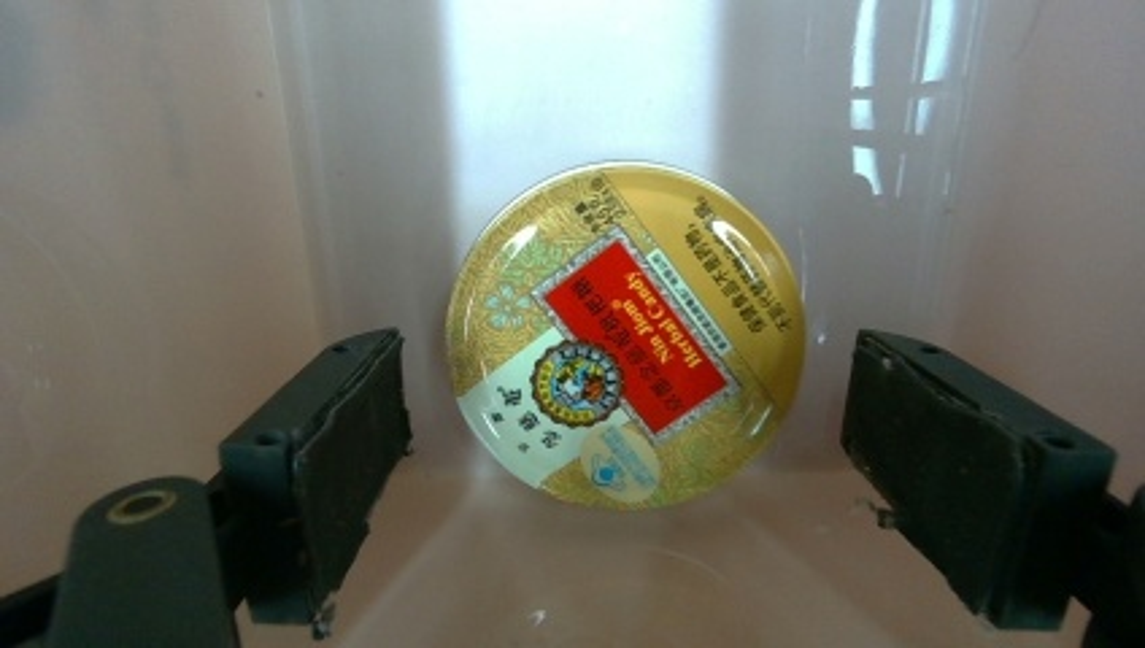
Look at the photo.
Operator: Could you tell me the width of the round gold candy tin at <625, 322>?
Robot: Approximately 6.9 centimeters.
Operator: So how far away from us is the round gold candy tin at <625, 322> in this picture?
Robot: Estimated at 11.1 centimeters.
